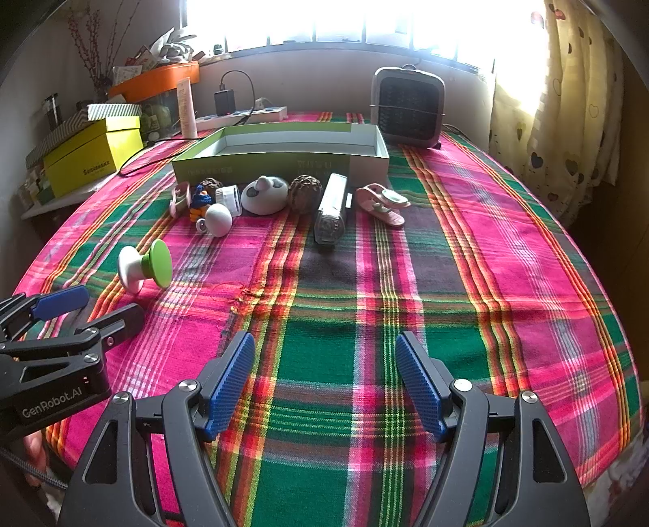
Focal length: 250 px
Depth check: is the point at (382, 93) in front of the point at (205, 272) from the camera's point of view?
No
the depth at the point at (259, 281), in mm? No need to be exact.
154 millimetres
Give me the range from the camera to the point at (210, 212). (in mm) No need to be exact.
171 millimetres
